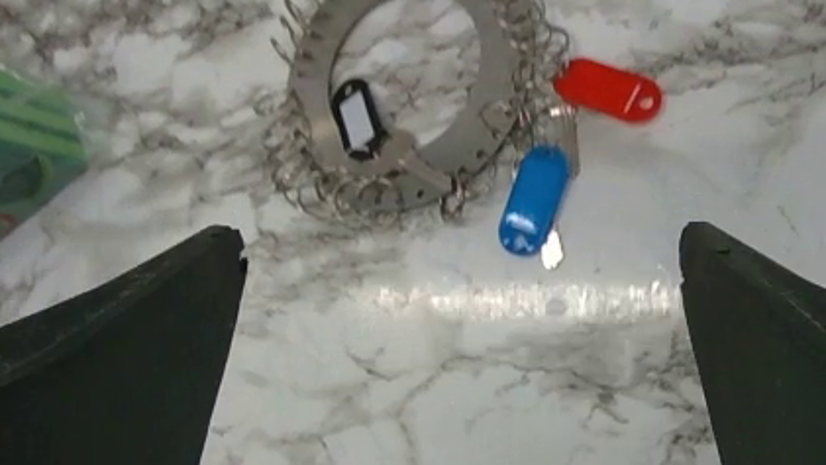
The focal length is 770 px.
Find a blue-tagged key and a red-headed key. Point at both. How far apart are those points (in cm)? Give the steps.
Blue-tagged key: at (536, 193), depth ≈ 32.4 cm
Red-headed key: at (597, 87), depth ≈ 32.8 cm
Offset across the image ≈ 5.2 cm
Depth offset = 32.8 - 32.4 = 0.4 cm
Straight-line distance = sqrt(offset across the image^2 + depth offset^2) = sqrt(5.2^2 + 0.4^2) = 5.2 cm
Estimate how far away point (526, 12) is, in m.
0.36
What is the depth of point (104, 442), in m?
0.10
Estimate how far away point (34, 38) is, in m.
0.52
